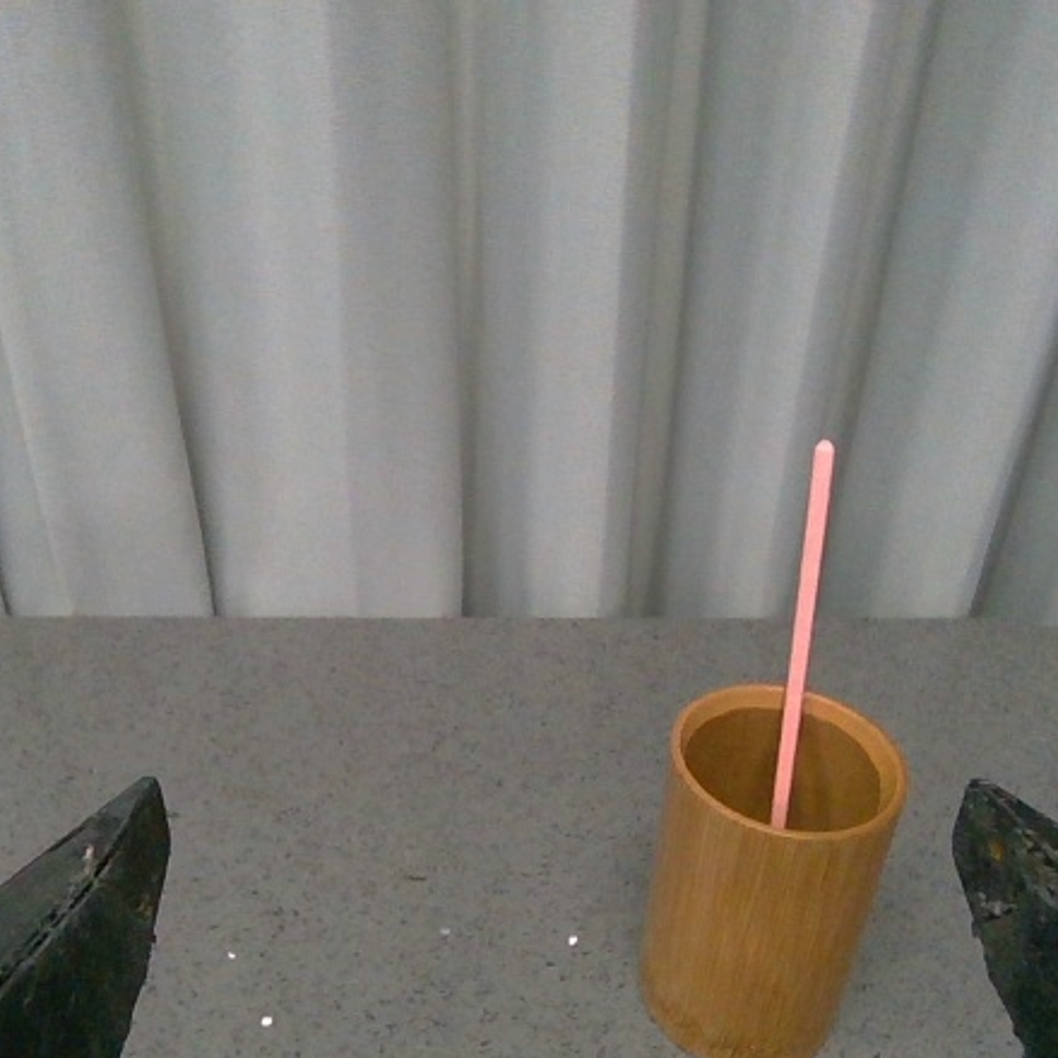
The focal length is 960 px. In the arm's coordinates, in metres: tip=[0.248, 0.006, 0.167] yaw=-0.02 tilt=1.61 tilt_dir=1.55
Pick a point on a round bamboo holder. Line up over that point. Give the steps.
Round bamboo holder: at (770, 910)
Going straight down, the gripper lands: below the image
Gap right in the image ~ 0.091 m
Gap up in the image ~ 0.158 m
Image right, in the arm's axes = (cos(yaw), sin(yaw)) = (cos(-0.02), sin(-0.02)) = (1.000, -0.020)
Image up, in the arm's axes = (-sin(yaw), cos(yaw)) = (0.020, 1.000)
Move = gap right * image right + gap up * image up = 0.091 * (1.000, -0.020) + 0.158 * (0.020, 1.000) = (0.094, 0.156) m
Target = tip + move = (0.248, 0.006) + (0.094, 0.156) = (0.342, 0.162) m
Length of the move = sqrt(0.094**2 + 0.156**2) = 0.182 m
Lined up before the move (within 0.02 m)? 0.182 >= 0.02, so no
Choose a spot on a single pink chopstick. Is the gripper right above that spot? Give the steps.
Single pink chopstick: at (799, 631)
Going straight down, the gripper lands: below the image
Gap right in the image ~ 0.114 m
Gap up in the image ~ 0.235 m
Image right, in the arm's axes = (cos(yaw), sin(yaw)) = (cos(-0.02), sin(-0.02)) = (1.000, -0.020)
Image up, in the arm's axes = (-sin(yaw), cos(yaw)) = (0.020, 1.000)
Move = gap right * image right + gap up * image up = 0.114 * (1.000, -0.020) + 0.235 * (0.020, 1.000) = (0.119, 0.233) m
Target = tip + move = (0.248, 0.006) + (0.119, 0.233) = (0.367, 0.239) m
Length of the move = sqrt(0.119**2 + 0.233**2) = 0.262 m
Lined up (within 0.02 m)? 0.262 >= 0.02, so no
